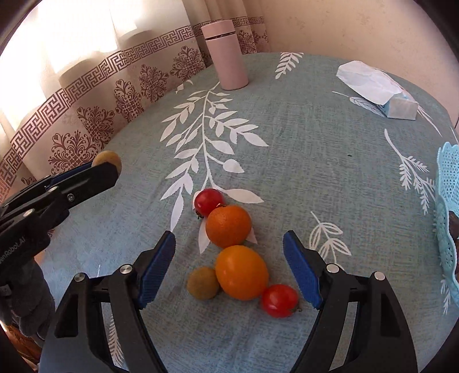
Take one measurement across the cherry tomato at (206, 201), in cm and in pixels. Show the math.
Actual size ≈ 2.8 cm
Edges: (196, 209), (220, 192)
Apparent size = √((220 − 196)² + (209 − 192)²) = 29 px
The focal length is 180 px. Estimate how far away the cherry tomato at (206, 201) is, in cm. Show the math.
Distance = focal length × actual size ÷ apparent size = 180 × 2.8 ÷ 29 = 17.4 cm
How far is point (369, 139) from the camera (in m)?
0.177
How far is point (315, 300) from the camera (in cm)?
6.0
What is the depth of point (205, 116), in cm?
28.8
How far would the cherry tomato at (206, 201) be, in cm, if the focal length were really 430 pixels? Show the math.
Distance = focal length × actual size ÷ apparent size = 430 × 2.8 ÷ 29 = 41.5 cm
